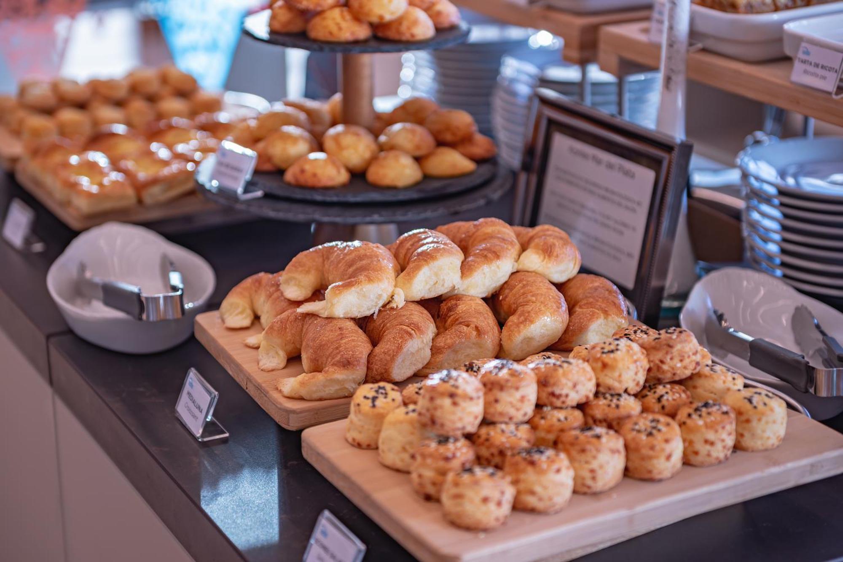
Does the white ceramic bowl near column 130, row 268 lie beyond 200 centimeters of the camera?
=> no
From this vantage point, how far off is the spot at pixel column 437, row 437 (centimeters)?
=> about 113.0 centimeters
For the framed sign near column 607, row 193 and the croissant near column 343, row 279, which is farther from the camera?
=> the framed sign
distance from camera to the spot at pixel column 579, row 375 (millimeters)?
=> about 1154 millimeters
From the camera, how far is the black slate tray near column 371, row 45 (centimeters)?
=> about 147.8 centimeters
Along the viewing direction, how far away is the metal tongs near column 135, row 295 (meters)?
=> about 1.422 meters
